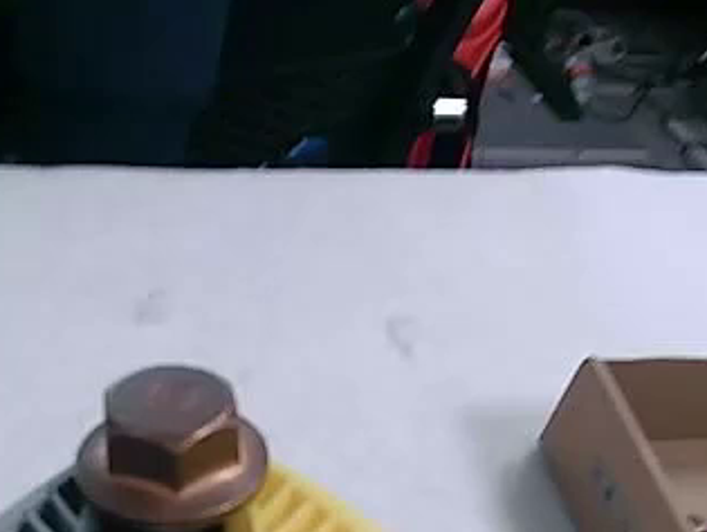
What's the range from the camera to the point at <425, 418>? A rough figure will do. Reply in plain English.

In camera coordinates, the point at <425, 418> has a depth of 0.43 m.

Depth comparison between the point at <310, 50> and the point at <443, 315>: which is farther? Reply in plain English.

Looking at the point at <310, 50> and the point at <443, 315>, the one further back is the point at <310, 50>.

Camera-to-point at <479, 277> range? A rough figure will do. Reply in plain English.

From the viewpoint of this photo, the point at <479, 277> is 0.51 m away.

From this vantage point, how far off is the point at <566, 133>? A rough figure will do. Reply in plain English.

The distance between the lens and the point at <566, 133> is 2.23 m.

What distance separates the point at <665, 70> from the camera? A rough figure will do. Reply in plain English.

The estimated depth of the point at <665, 70> from the camera is 2.57 m.

